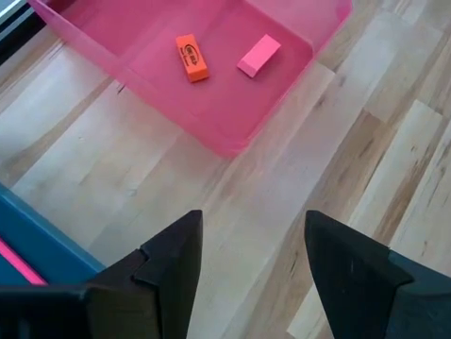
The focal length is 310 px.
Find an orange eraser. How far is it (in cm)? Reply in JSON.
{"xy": [194, 64], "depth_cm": 31.1}
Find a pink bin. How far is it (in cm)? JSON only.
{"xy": [123, 32], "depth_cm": 32.2}
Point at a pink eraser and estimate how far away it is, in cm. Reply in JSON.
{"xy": [265, 47], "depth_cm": 32.6}
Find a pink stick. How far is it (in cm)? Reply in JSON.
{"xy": [6, 251], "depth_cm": 24.8}
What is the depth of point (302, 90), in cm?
32.7
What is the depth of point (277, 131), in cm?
31.1
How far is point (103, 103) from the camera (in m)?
0.300
